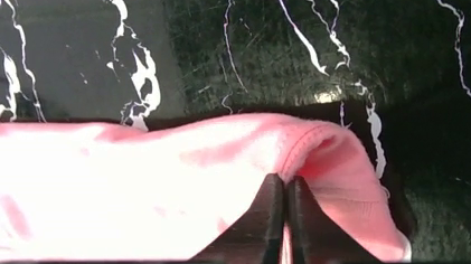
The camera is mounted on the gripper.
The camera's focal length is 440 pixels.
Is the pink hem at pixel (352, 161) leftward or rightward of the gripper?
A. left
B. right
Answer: B
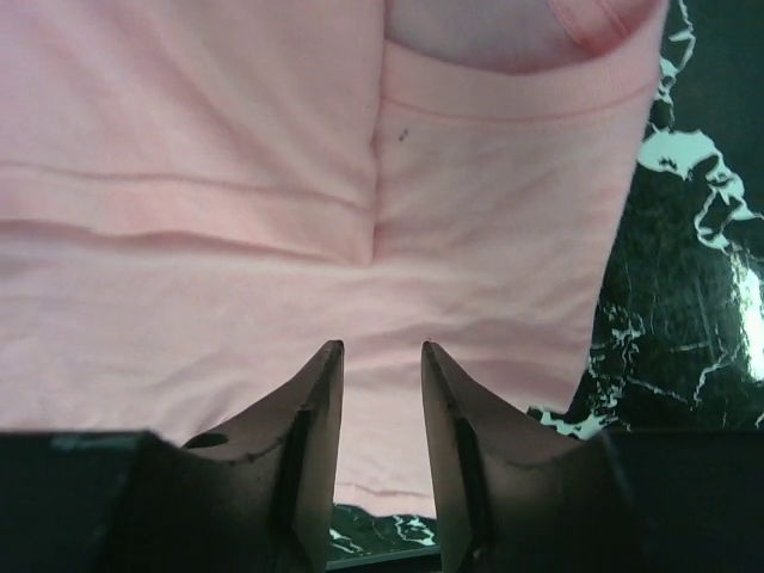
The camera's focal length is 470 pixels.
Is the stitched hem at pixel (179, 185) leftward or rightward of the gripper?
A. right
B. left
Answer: B
